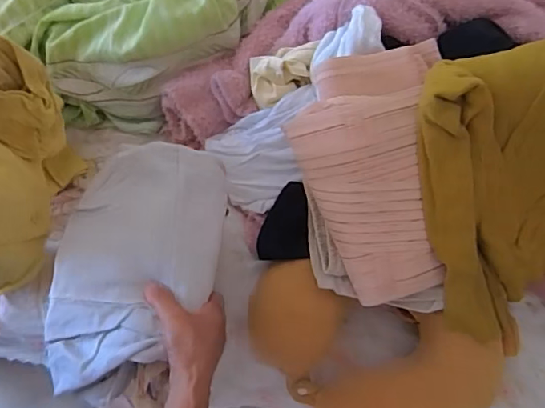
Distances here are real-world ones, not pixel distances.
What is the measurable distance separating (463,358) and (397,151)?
24.6 cm

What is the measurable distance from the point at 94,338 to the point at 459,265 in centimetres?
38.7

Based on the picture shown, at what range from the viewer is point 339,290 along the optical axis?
1.937 feet

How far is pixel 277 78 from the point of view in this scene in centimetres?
65.3

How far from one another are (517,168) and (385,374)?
281 mm

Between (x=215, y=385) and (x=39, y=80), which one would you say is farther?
(x=215, y=385)

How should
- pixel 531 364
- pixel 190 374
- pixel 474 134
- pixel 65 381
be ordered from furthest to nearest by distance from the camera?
1. pixel 531 364
2. pixel 474 134
3. pixel 65 381
4. pixel 190 374

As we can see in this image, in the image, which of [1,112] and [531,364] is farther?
[531,364]

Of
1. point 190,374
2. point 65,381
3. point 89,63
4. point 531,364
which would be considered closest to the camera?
point 190,374

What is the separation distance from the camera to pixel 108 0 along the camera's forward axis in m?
0.70

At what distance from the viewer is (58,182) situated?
2.414ft

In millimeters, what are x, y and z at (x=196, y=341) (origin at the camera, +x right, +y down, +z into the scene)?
(-70, 127, 464)

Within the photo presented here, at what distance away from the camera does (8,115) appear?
568 mm

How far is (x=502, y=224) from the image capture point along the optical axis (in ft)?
1.91

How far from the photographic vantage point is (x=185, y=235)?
0.53 metres

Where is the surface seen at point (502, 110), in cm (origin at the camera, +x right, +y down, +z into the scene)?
(25.0, -10.3, 54.9)

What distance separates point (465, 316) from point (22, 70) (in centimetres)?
56.3

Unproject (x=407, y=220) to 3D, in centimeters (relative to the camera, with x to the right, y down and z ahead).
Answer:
(15.2, 1.8, 56.6)

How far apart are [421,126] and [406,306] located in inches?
8.27

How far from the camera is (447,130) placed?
0.54 m

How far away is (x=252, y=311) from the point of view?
1.952 feet

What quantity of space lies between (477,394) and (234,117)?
1.504 feet

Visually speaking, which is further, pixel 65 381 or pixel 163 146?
pixel 163 146
